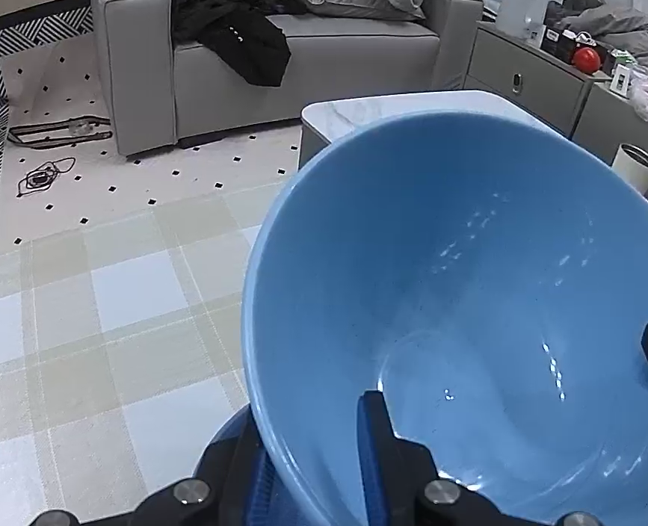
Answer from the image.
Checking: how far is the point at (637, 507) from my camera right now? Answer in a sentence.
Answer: The point at (637, 507) has a depth from the camera of 14.0 centimeters.
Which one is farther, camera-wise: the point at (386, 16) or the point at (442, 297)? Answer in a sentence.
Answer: Of the point at (386, 16) and the point at (442, 297), the one farther from the camera is the point at (386, 16).
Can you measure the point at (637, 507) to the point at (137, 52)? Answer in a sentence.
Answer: The point at (637, 507) and the point at (137, 52) sit about 188.1 centimeters from each other.
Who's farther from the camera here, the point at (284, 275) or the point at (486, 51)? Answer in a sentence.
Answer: For the point at (284, 275) versus the point at (486, 51), the deeper object is the point at (486, 51).
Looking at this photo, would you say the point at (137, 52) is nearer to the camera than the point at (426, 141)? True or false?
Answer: false
